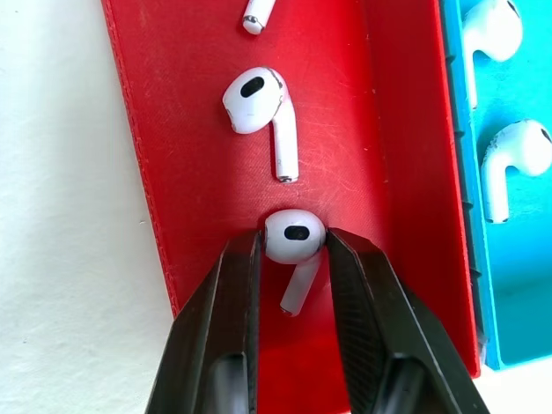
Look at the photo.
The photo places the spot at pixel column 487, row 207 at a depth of 0.12 metres.
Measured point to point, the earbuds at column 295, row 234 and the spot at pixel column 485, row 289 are 0.06 metres apart.
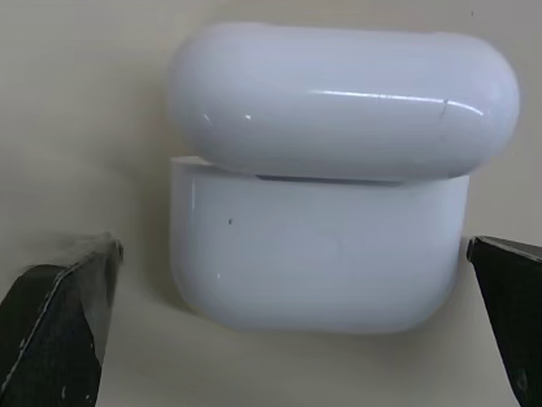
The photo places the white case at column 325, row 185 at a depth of 0.09 metres.
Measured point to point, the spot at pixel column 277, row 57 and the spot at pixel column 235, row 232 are 0.03 metres apart.
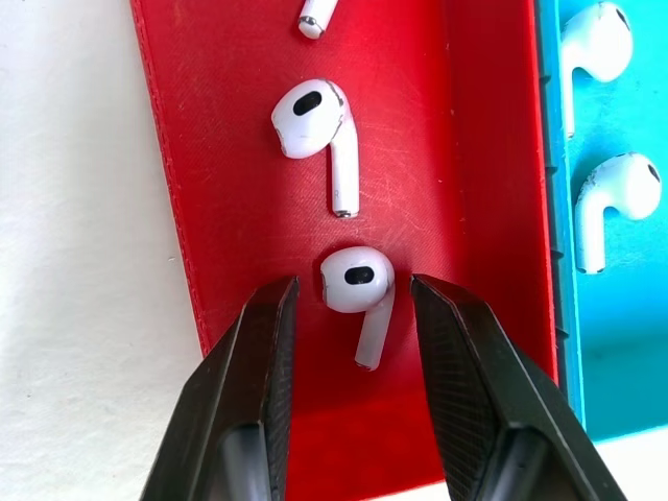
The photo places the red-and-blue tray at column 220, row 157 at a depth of 0.10 metres.
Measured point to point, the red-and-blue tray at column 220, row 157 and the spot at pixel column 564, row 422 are 0.09 metres apart.
